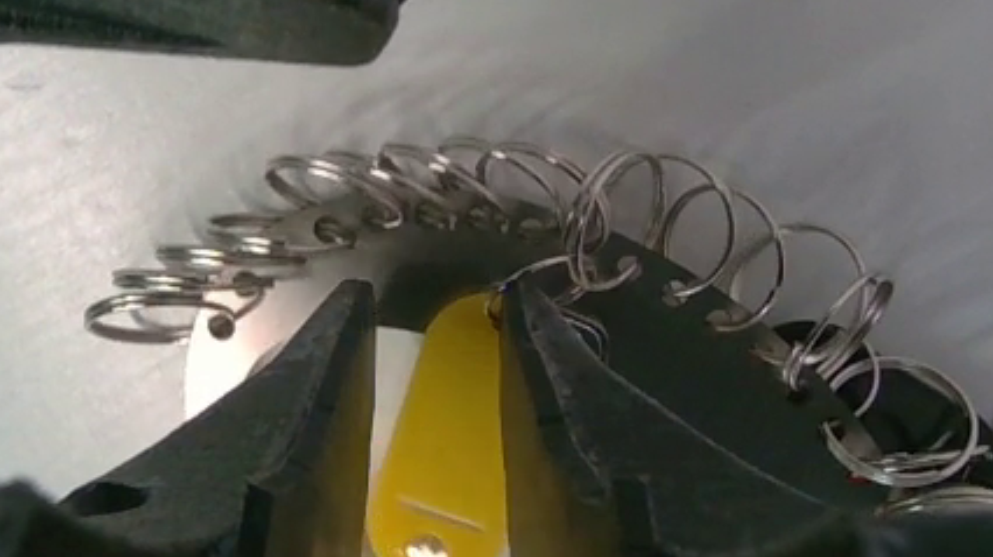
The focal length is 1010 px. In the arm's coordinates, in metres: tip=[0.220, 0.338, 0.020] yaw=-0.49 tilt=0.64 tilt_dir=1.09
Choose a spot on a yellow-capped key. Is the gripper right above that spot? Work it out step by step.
Yellow-capped key: pixel (441, 476)
Going straight down, the gripper lands at: (435, 271)
Offset right in the picture ≈ 0.001 m
Offset up in the picture ≈ -0.027 m
Picture right, in the arm's axes = (cos(yaw), sin(yaw)) = (cos(-0.49), sin(-0.49)) = (0.882, -0.471)
Picture up, in the arm's axes = (-sin(yaw), cos(yaw)) = (0.471, 0.882)
Move = offset right × picture right + offset up × picture up = 0.001 × (0.882, -0.471) + (-0.027) × (0.471, 0.882) = (-0.012, -0.024) m
Goal = tip + move = (0.220, 0.338) + (-0.012, -0.024) = (0.208, 0.314) m
Distance to move = √((-0.012)² + (-0.024)²) = 0.027 m
Lined up (within 0.02 m)? 0.027 ≥ 0.02, so no
